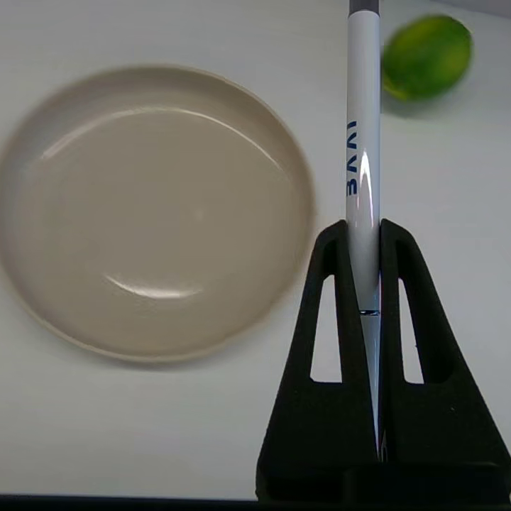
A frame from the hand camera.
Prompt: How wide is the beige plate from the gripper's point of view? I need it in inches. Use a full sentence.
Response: For the beige plate, the width is 9.1in.

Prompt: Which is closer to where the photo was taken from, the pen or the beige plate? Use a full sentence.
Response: In the depth comparison of the pen and the beige plate, the closer one is the pen.

